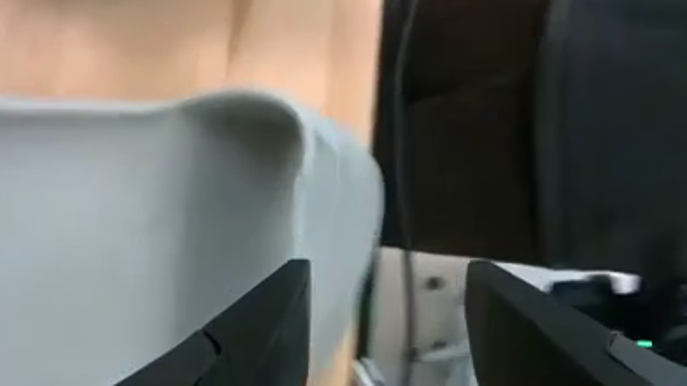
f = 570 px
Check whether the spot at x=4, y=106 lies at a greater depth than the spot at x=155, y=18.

no

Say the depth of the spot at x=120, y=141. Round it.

I'd estimate 0.17 m.

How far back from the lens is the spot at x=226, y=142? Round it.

That's 0.19 m.

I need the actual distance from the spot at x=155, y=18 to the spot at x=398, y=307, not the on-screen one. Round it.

About 0.27 m apart.

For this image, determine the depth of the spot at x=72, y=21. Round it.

0.18 m or so.

